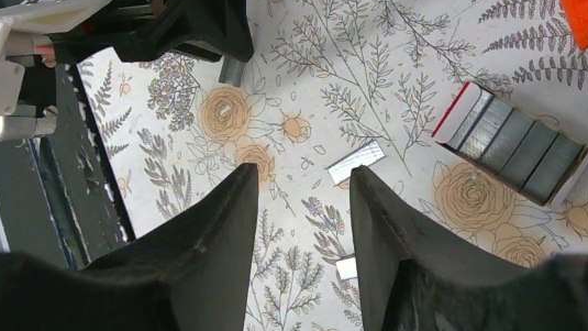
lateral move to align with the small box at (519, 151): 11.6 centimetres to the right
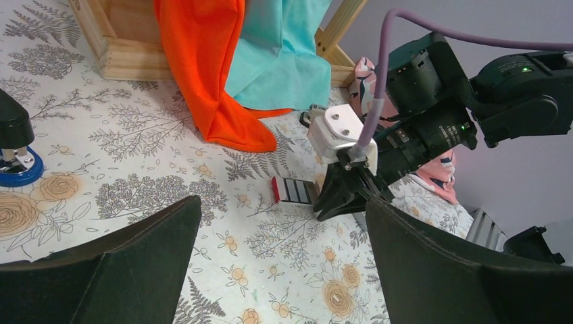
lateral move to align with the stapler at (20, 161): 22.4 centimetres to the left
